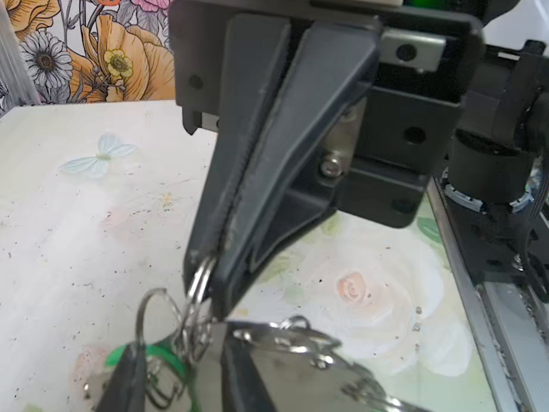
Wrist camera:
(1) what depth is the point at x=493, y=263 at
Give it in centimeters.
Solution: 39.4 cm.
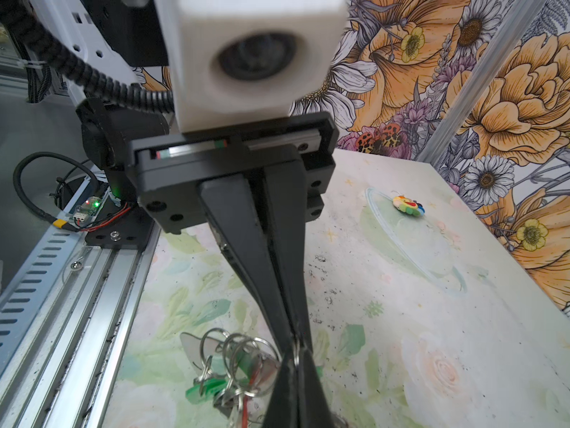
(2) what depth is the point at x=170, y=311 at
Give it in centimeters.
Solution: 28.6 cm.
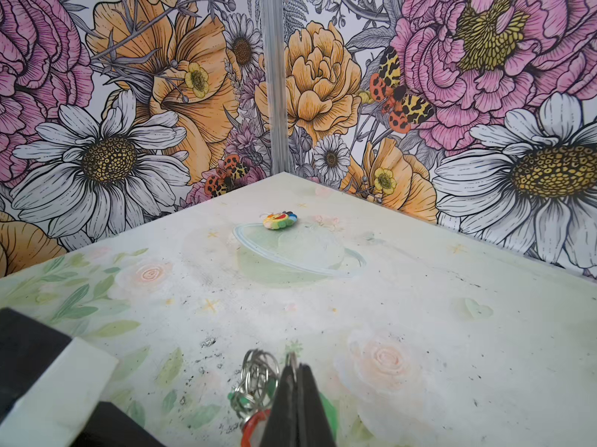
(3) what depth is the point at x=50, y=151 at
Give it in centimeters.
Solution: 45.7 cm.
